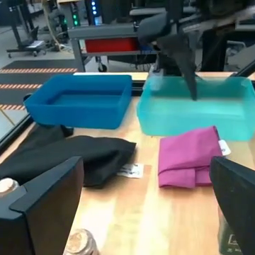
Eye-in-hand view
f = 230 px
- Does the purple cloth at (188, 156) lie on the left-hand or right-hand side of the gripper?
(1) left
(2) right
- (2) right
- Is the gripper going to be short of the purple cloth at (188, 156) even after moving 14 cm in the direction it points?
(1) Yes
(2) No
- (1) Yes
